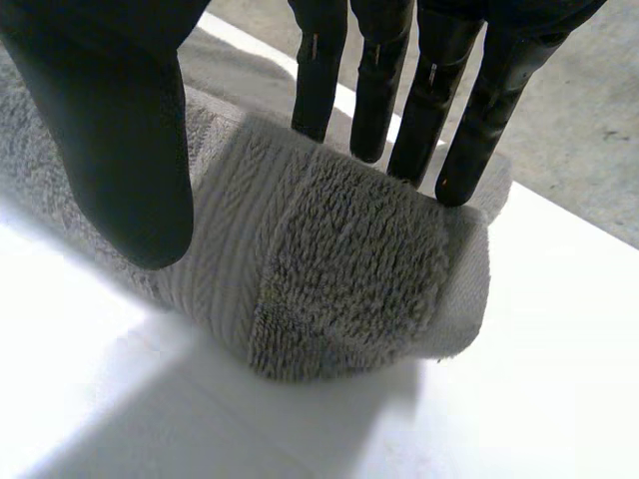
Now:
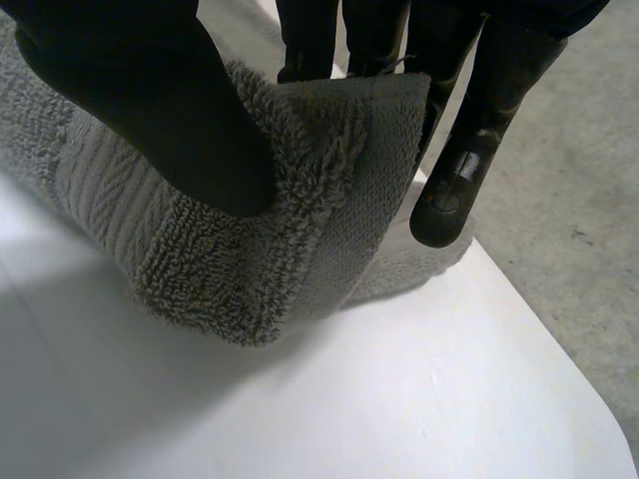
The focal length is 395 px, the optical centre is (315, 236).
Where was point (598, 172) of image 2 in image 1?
[607, 67]
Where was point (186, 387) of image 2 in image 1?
[330, 392]
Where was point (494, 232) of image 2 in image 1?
[525, 164]
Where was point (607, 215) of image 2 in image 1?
[633, 104]
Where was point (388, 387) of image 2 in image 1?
[495, 338]
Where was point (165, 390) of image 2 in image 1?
[315, 400]
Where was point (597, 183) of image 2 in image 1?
[610, 78]
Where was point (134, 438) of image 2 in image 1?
[311, 446]
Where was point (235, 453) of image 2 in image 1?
[395, 434]
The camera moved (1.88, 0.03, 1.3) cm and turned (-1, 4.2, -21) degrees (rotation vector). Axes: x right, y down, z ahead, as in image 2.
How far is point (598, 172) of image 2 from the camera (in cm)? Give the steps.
Match in image 1: (607, 67)
Lens distortion: small
Without the rotation = (607, 67) rotated by (1, -4.2, 21) degrees = (606, 174)
Disparity in x = 606 − 598 = 8 px, too small to triangulate
Estimated depth ≈ 48.5 cm
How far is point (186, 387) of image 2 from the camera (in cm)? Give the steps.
Match in image 1: (330, 392)
Lens distortion: small
Without the rotation = (330, 392) rotated by (1, -4.2, 21) degrees = (246, 375)
Disparity in x = 246 − 186 = 60 px
Pixels from centre = 246 − 315 = -69 px
Depth = (focal length × move right − pixels from centre × move ahead) ÷ disparity = (395 × 1.88 − (-69) × 1.3) ÷ 60 = (742.6 − (-89.7)) ÷ 60 = 832.3 ÷ 60 = 13.9 cm
